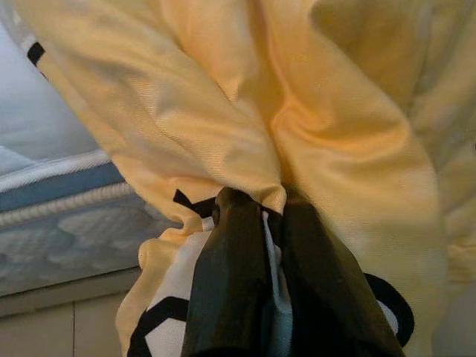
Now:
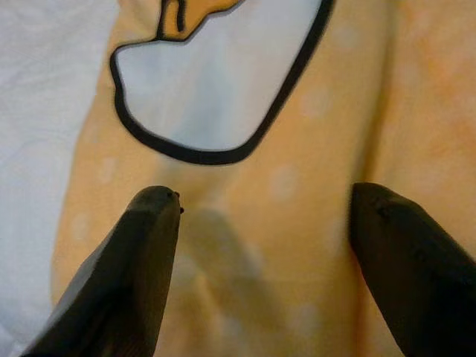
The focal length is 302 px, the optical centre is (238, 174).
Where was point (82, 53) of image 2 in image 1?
out of view
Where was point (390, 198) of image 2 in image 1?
on the gripper
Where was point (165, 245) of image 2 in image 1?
on the gripper
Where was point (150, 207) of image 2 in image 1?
on the gripper
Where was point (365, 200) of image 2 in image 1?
on the gripper
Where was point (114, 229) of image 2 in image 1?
on the gripper
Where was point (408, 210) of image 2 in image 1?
on the gripper
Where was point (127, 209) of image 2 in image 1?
on the gripper
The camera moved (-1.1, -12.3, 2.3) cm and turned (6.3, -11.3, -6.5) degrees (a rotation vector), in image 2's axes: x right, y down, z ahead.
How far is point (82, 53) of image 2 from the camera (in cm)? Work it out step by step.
In image 1: out of view, so can't triangulate
Depth by eye: about 18.5 cm
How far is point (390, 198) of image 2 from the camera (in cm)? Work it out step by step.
In image 1: it moves with the camera, so can't triangulate
Depth by eye: about 8.2 cm
